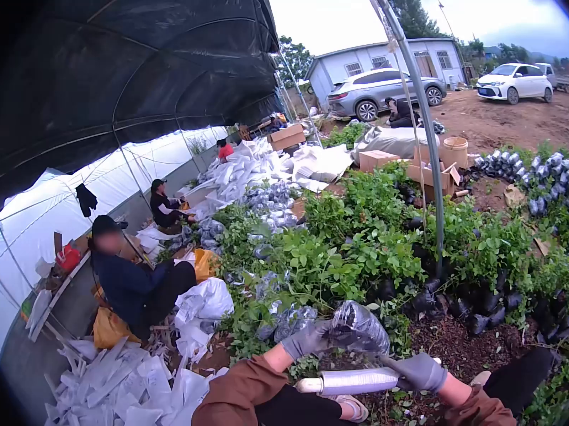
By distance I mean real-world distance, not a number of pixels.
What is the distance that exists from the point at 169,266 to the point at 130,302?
0.369 metres

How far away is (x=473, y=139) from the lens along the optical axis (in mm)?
1911

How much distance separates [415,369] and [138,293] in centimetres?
118.6

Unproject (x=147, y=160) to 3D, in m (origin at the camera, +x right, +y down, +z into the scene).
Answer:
(-2.759, -1.061, 3.680)

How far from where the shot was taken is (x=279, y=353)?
0.377 metres

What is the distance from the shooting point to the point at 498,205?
3.915ft

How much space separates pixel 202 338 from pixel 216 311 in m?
0.190

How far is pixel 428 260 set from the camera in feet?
2.866

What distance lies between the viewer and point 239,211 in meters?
2.026

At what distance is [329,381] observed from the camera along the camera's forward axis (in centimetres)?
28.4

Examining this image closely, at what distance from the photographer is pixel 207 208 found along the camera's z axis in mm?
2825

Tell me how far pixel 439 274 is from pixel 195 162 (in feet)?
18.477

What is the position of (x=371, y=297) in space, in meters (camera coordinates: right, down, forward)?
(0.431, 0.422, 0.973)

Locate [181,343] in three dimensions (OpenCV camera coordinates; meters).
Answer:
(-0.626, 0.763, 1.021)

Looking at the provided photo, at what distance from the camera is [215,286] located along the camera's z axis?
123.2 cm

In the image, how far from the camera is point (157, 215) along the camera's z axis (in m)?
2.938

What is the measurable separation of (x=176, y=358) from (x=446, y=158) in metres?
2.614

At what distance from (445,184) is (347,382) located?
1774 mm
